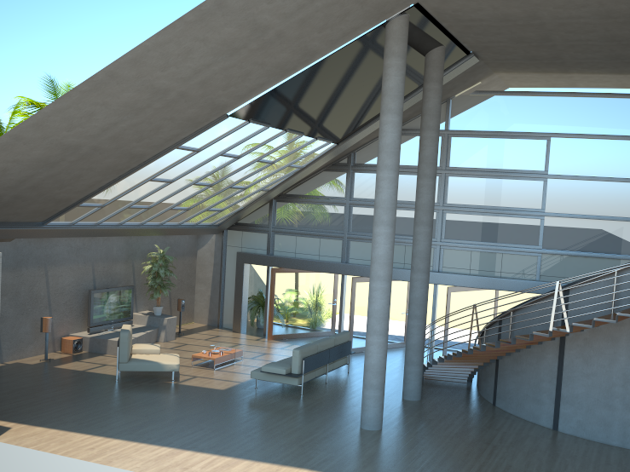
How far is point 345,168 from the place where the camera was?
1970cm

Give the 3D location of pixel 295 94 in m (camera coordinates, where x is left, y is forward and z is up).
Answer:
(0.35, 13.95, 2.59)

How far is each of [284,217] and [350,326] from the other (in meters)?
3.71

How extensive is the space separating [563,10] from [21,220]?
1054cm

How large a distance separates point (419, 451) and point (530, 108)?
9.48 metres

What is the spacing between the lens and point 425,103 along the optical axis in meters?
14.6

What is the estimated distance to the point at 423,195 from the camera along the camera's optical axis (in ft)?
47.9

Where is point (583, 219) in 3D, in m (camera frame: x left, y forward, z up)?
(-6.28, 17.35, 0.39)

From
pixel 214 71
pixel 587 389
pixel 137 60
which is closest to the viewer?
pixel 137 60

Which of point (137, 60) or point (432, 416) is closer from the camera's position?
point (137, 60)

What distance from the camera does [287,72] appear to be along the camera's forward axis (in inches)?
511

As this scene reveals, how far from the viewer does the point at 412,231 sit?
62.0 ft

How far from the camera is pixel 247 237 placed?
2157 cm

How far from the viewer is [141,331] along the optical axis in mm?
18852

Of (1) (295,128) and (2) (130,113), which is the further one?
(1) (295,128)

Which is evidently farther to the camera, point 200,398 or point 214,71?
point 200,398

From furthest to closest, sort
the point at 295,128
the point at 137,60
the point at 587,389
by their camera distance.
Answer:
1. the point at 295,128
2. the point at 587,389
3. the point at 137,60

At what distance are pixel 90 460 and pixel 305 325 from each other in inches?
431

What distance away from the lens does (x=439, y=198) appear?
60.9 feet

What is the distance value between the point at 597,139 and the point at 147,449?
476 inches

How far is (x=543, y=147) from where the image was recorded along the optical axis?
57.8ft

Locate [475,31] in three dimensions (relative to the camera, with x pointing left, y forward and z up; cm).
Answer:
(-296, 1392, 378)

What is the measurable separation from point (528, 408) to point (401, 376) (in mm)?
3825
